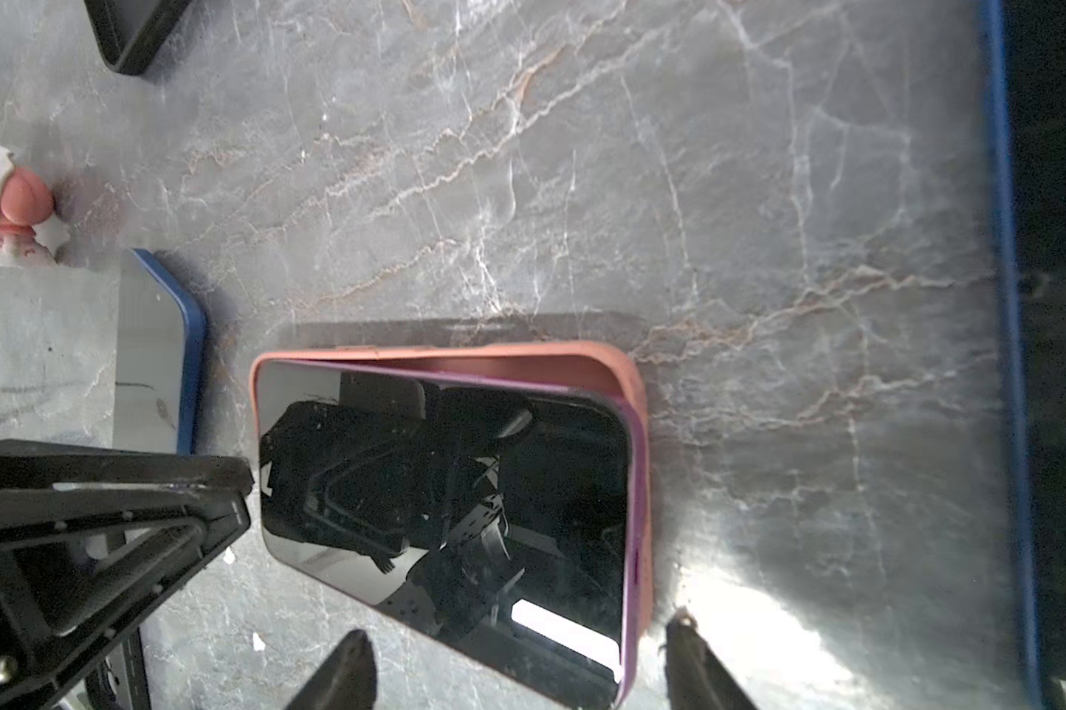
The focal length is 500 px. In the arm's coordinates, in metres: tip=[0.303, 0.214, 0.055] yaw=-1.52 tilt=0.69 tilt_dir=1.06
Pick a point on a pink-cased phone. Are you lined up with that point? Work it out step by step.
Pink-cased phone: pixel (638, 497)
Going straight down, the gripper lands at: (571, 599)
Gap right in the picture ≈ 0.014 m
Gap up in the picture ≈ 0.024 m
Picture right, in the arm's axes = (cos(yaw), sin(yaw)) = (cos(-1.52), sin(-1.52)) = (0.051, -0.999)
Picture up, in the arm's axes = (-sin(yaw), cos(yaw)) = (0.999, 0.051)
Move = gap right × picture right + gap up × picture up = 0.014 × (0.051, -0.999) + 0.024 × (0.999, 0.051) = (0.025, -0.013) m
Target = tip + move = (0.303, 0.214) + (0.025, -0.013) = (0.328, 0.201) m
Distance to move = √(0.025² + (-0.013)²) = 0.028 m
Lined up (within 0.02 m)? 0.028 ≥ 0.02, so no
